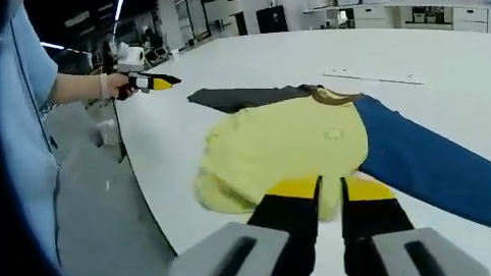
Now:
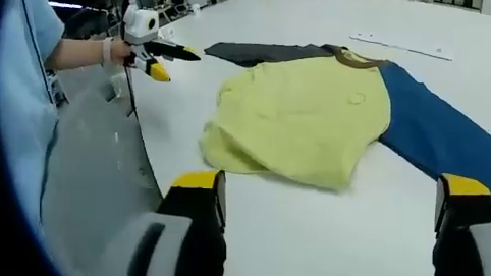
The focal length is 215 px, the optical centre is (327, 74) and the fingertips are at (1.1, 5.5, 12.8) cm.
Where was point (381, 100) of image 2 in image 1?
[358, 132]
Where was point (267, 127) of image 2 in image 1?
[254, 169]
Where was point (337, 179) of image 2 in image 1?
[324, 209]
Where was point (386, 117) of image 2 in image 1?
[364, 148]
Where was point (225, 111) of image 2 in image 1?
[215, 156]
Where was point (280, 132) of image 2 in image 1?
[268, 173]
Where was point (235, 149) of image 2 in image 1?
[229, 191]
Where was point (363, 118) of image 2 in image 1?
[342, 151]
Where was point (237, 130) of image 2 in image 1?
[228, 173]
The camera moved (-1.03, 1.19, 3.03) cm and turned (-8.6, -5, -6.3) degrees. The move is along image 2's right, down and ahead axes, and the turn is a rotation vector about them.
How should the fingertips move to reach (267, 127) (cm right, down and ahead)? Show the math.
Match in image 1: (254, 169)
Lens distortion: too large to triangulate
Depth by eye ~ 30.1 cm
Right of the camera ~ -8.9 cm
Down from the camera ~ 7.8 cm
From the fingertips = (right, down, depth) - fingertips = (-8.9, 7.8, 30.1) - (1.1, 5.5, 12.8) = (-10.0, 2.3, 17.3) cm
Would closing now pinch that exact spot? no
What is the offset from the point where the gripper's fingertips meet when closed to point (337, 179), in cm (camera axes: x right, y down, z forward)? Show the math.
Match in image 1: (324, 209)
Lens distortion: too large to triangulate
Depth by eye ~ 21.5 cm
Right of the camera ~ 1.1 cm
Down from the camera ~ 11.4 cm
From the fingertips = (right, down, depth) - fingertips = (1.1, 11.4, 21.5) - (1.1, 5.5, 12.8) = (0.0, 5.9, 8.7) cm
Would closing now pinch that exact spot? no
